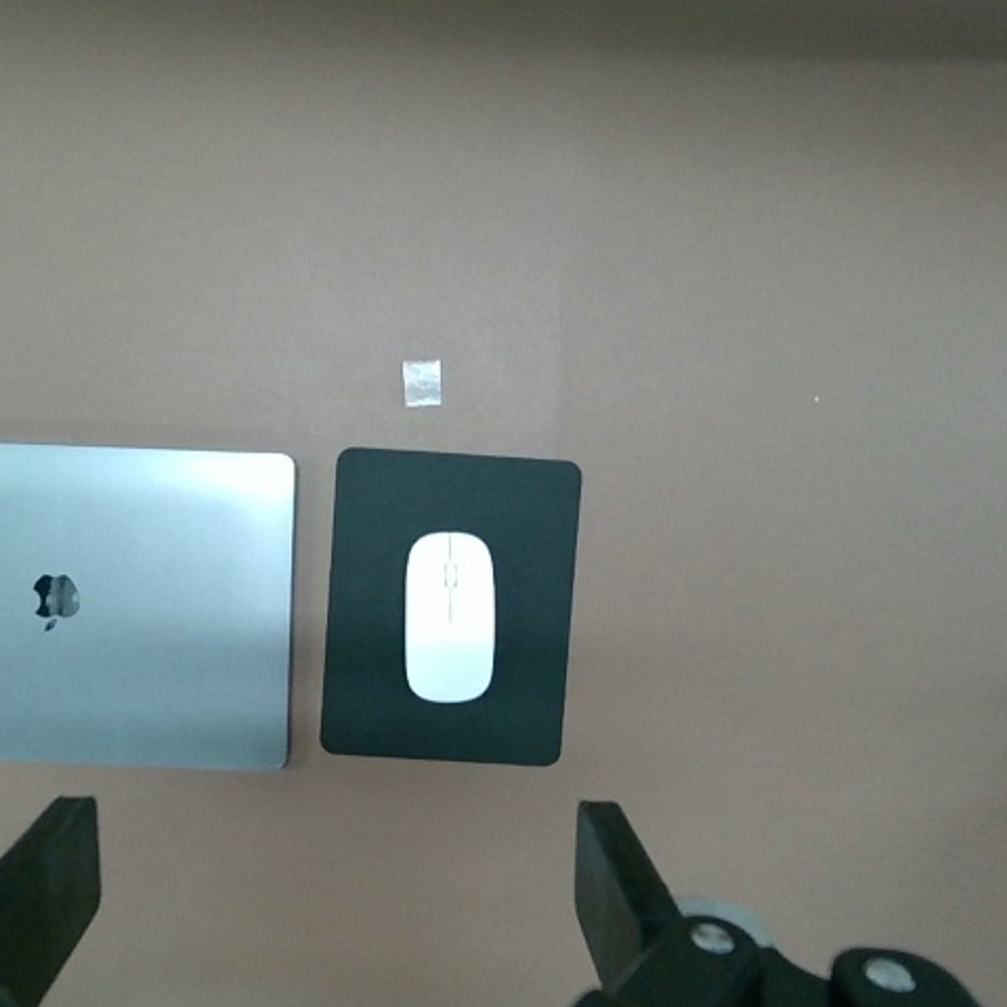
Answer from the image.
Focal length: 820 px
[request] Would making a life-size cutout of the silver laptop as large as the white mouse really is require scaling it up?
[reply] no
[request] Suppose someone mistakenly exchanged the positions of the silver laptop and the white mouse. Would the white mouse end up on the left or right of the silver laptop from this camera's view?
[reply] left
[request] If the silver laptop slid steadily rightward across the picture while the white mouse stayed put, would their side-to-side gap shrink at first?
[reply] yes
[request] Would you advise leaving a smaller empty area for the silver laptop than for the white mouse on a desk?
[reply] no
